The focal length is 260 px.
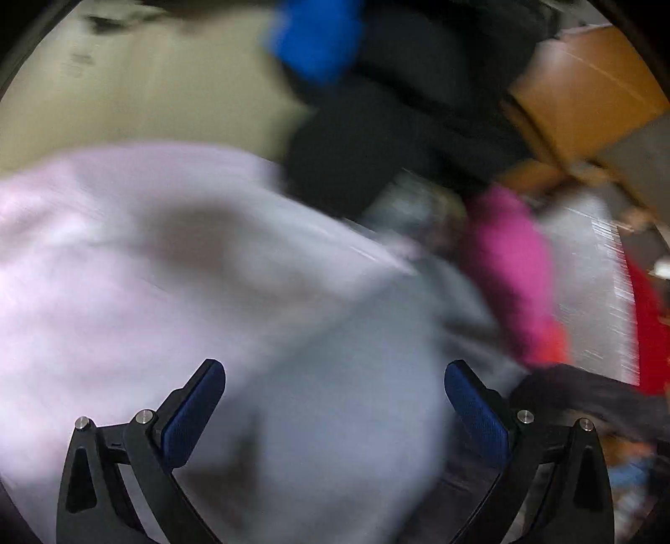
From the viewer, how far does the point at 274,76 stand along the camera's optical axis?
18.1 cm

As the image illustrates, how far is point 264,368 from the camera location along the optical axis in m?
0.20

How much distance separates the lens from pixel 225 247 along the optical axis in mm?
210

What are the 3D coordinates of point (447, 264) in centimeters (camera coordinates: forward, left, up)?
(45.3, -21.5, 4.5)

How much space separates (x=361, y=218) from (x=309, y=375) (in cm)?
18.5

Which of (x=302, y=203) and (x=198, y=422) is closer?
(x=198, y=422)

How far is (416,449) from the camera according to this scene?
257 mm

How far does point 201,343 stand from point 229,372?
3.0 centimetres

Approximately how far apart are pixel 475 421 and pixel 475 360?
1.538ft

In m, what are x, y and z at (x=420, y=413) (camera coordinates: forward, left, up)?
(0.291, -0.112, -0.161)

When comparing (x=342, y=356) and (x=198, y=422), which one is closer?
(x=198, y=422)

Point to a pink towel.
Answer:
(104,271)

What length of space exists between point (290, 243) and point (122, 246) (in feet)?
0.55

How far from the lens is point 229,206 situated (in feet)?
0.72

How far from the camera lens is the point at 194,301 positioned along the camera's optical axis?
0.573ft

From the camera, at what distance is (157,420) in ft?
0.21

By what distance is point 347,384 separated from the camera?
244 mm

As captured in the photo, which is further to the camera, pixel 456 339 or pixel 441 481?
pixel 456 339
